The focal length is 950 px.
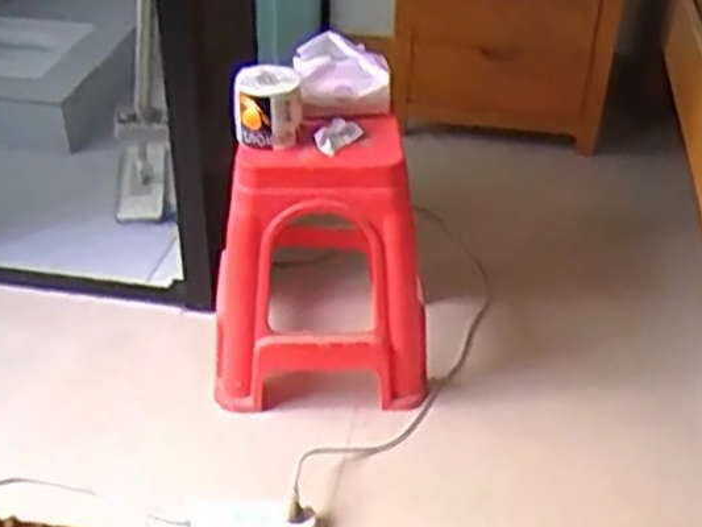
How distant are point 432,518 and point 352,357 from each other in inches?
12.00

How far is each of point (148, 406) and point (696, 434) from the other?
87.9 centimetres

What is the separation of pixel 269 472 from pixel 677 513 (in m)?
0.597

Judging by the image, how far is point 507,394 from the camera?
5.597 feet

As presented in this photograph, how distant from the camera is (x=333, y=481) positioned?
59.10 inches

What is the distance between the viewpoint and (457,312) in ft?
6.116

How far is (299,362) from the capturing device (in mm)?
1612

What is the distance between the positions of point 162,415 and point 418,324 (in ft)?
1.470

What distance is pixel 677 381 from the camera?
1.676m

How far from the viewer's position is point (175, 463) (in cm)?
144.0

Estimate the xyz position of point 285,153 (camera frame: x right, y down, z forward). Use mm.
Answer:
(-102, -170, 1465)

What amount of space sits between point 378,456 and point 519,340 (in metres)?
0.424

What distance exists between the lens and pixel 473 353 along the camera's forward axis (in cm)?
179.9

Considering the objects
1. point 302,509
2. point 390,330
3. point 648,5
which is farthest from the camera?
point 648,5

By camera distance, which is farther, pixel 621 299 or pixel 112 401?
pixel 621 299

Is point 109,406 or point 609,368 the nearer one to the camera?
point 109,406

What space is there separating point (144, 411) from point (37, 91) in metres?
1.093

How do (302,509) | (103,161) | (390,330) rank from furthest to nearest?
1. (103,161)
2. (390,330)
3. (302,509)

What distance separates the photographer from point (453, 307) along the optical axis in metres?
1.879

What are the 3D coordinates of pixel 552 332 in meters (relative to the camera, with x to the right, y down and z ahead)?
(0.391, 0.135, 1.854)

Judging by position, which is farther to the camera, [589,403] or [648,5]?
[648,5]

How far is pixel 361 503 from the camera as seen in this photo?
4.857 ft

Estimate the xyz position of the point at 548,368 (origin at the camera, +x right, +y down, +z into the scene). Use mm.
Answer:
(372, 197, 1795)
